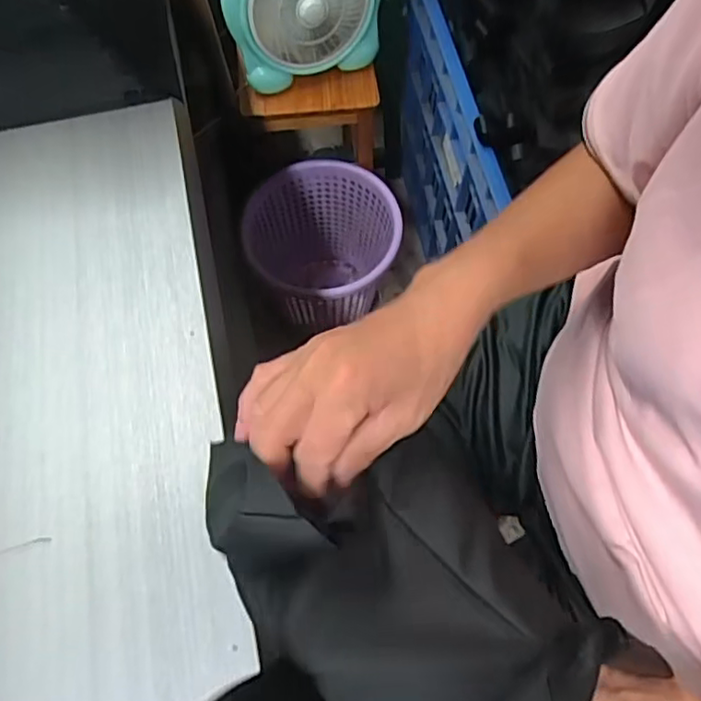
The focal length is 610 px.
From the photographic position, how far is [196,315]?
1.492 feet

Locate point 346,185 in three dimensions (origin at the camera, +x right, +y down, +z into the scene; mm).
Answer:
(-9, -301, 1092)

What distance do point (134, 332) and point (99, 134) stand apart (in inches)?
7.88

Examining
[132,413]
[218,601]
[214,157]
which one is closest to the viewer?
[218,601]

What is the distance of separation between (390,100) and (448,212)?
338 mm

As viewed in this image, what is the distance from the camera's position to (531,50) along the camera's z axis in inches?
33.38

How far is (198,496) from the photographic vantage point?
40.6 centimetres

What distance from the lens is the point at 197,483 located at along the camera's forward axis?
409 mm

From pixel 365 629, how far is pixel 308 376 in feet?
0.391

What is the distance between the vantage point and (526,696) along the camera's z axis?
0.271 metres

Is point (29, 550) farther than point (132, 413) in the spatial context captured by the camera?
No

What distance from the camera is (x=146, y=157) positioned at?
1.717ft

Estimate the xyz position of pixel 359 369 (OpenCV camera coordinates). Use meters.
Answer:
(0.004, 0.009, 0.302)

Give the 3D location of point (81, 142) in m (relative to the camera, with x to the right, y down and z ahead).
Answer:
(-0.240, -0.186, 0.524)

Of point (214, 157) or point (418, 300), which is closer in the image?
point (418, 300)

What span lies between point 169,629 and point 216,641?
3.0 centimetres

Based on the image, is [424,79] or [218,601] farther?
[424,79]

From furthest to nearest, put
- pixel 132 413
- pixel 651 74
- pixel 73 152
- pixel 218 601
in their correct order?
1. pixel 73 152
2. pixel 132 413
3. pixel 218 601
4. pixel 651 74

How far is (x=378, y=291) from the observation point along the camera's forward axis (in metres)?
1.228

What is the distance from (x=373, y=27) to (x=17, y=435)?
792 mm

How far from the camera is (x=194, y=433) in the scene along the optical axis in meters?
0.421

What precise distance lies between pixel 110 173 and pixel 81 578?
12.79 inches

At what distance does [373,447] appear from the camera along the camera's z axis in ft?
1.058
